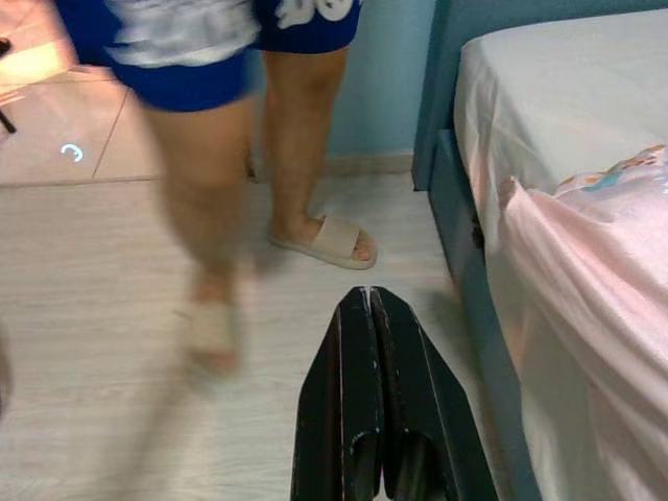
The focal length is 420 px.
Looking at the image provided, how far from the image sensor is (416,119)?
968 mm

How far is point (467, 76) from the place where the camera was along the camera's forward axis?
667mm

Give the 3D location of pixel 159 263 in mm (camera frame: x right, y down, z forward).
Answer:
(-390, 42, 941)

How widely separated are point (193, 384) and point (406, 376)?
2.578ft

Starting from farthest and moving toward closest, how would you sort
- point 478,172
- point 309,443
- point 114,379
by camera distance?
point 114,379 > point 478,172 > point 309,443

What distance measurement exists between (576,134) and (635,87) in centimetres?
14.6

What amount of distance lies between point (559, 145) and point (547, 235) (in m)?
0.272

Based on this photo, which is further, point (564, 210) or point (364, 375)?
point (564, 210)

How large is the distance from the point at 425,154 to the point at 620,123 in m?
0.471

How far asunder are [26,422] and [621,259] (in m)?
0.918

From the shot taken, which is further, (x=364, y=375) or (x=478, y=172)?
(x=478, y=172)

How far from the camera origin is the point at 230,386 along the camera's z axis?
0.770 m

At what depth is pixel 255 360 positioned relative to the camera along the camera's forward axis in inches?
31.50

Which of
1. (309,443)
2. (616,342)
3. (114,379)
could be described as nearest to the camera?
(309,443)

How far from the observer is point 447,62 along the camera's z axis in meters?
0.771

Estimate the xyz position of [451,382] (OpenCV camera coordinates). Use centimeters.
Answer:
(2.1, 2.5, 7.7)

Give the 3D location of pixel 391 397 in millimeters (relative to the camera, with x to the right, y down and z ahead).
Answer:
(10, 26, 72)

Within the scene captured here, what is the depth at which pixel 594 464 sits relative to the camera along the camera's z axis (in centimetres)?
35.8

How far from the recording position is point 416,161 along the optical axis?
101.5 cm

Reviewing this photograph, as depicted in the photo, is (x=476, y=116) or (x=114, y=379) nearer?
(x=476, y=116)

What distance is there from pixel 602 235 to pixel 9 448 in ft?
3.025

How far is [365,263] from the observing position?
3.024 feet

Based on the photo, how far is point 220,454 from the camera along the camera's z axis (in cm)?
70.0
